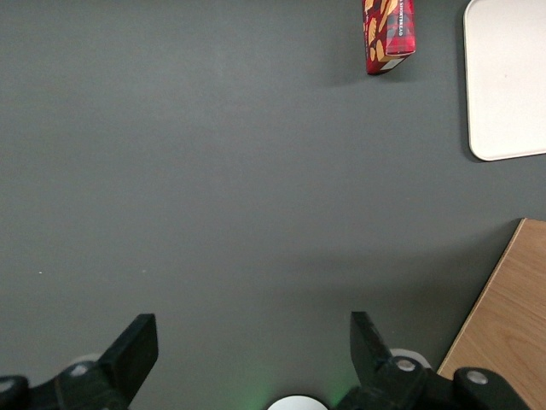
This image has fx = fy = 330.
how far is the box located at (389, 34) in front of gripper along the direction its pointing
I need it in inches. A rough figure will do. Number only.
13
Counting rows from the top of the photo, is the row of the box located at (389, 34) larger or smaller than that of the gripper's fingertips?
smaller
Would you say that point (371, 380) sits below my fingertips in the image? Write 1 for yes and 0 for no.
1
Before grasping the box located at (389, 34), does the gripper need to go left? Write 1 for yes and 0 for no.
0
